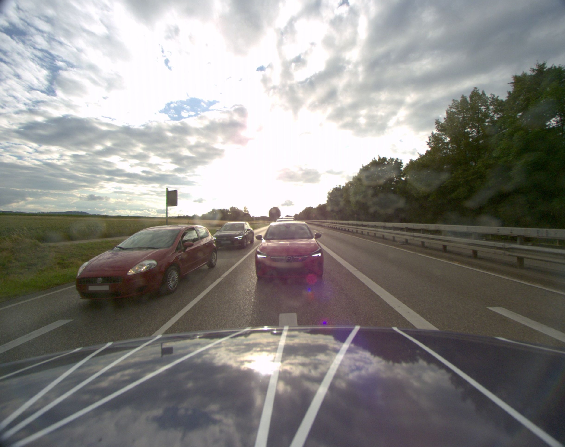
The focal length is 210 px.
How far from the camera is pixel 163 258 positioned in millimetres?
4585

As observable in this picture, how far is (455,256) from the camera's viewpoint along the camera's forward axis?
806 cm

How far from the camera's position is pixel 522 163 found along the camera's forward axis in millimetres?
12760

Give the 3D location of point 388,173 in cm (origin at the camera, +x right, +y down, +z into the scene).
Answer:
(1976, -939, 3905)

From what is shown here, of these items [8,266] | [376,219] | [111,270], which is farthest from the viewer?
[376,219]

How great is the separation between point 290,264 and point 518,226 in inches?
898

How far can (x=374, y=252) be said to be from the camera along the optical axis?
31.2ft

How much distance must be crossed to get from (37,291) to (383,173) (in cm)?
4333

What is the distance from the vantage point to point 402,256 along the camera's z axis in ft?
28.2

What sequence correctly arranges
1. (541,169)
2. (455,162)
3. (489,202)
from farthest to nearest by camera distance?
(455,162) > (489,202) > (541,169)

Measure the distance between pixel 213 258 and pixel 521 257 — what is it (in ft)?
27.5

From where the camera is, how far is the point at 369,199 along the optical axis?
3889cm

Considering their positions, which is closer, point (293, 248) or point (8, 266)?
point (293, 248)

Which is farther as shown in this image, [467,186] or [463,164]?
[463,164]

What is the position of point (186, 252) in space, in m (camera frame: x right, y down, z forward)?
(-2.29, 0.70, 5.11)

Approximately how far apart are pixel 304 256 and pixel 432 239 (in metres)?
6.34

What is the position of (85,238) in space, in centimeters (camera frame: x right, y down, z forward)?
(-1386, 102, 1512)

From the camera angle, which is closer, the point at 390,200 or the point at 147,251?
the point at 147,251

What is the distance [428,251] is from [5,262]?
16.5 m

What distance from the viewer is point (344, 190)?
2270 inches

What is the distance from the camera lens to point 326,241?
1472 centimetres

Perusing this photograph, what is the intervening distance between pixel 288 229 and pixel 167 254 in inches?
129

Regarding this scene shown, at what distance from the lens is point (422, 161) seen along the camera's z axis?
2269cm
